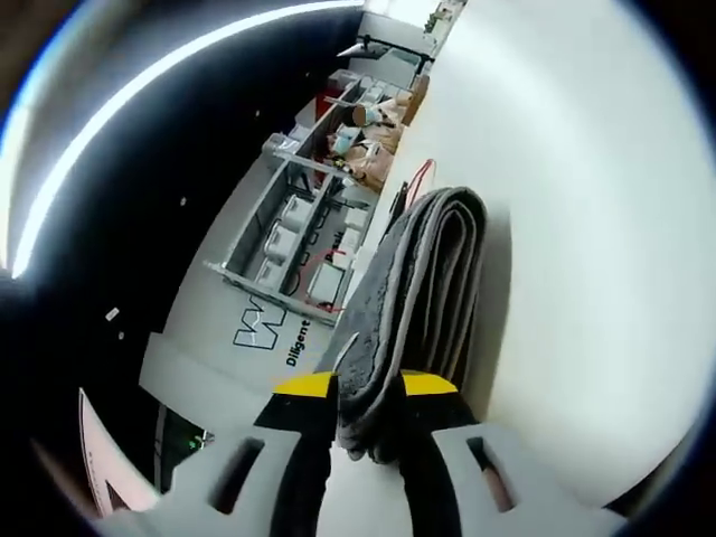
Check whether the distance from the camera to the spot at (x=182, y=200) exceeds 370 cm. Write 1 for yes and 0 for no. 0
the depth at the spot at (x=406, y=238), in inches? I'd estimate 5.2 in.
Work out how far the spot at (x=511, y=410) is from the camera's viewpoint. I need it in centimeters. Close to 7.7 cm.
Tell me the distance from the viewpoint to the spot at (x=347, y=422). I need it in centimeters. The spot at (x=347, y=422) sits about 10.3 cm away.
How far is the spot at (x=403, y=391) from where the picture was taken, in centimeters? Estimated at 8.9 cm.
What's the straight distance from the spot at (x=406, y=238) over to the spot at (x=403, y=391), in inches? Looks like 3.2 in.
